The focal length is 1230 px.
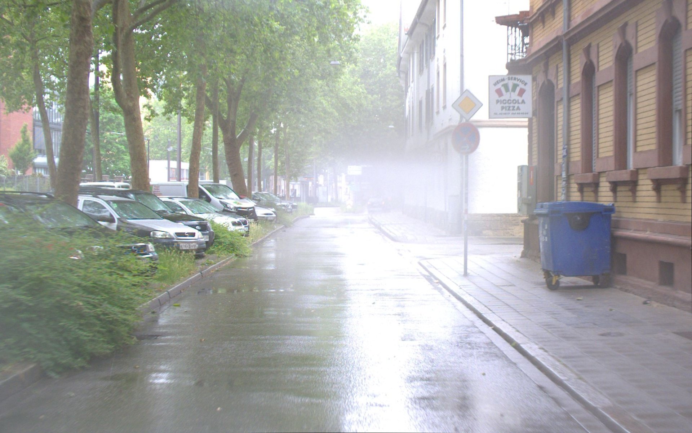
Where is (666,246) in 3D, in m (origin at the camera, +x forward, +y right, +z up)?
(16.21, 4.24, -0.45)

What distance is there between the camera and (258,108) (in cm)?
6283

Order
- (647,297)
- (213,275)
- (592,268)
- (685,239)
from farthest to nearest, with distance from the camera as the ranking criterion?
(213,275) > (592,268) > (647,297) > (685,239)

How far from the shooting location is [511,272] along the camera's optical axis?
2287 cm

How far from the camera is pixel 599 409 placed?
8638 millimetres

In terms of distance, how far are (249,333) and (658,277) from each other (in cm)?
610

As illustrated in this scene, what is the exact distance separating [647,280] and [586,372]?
728 centimetres

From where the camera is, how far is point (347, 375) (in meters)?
10.5

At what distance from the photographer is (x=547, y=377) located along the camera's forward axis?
10420mm

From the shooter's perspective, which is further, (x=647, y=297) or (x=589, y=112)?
(x=589, y=112)

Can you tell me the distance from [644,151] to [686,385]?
31.7ft

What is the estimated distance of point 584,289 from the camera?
62.4 ft

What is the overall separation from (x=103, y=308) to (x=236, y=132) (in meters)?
50.3

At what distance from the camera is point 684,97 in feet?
53.1

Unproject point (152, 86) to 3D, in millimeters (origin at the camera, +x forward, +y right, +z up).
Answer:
(33974, -5247, 3442)

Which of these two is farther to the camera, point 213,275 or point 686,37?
point 213,275

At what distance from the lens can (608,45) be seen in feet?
66.1

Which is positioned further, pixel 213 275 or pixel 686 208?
pixel 213 275

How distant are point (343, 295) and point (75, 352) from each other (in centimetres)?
1165

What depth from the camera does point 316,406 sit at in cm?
887

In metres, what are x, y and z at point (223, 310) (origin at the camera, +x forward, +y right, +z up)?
(16.49, -1.61, -1.30)

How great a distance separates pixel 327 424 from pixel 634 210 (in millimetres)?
11077

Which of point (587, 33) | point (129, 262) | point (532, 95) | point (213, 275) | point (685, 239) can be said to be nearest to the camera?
point (129, 262)
